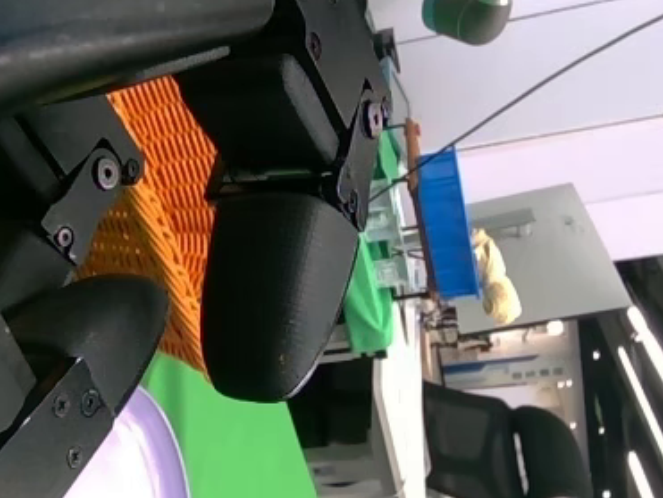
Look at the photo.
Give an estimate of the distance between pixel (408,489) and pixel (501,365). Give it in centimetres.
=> 380.3 centimetres.
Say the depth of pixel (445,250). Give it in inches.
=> 48.5 inches.
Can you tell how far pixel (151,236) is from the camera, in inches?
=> 14.7 inches.
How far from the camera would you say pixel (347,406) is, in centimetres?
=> 168.1 centimetres.
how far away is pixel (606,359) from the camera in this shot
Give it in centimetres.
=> 505.3 centimetres.
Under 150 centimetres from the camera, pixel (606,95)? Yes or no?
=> No.
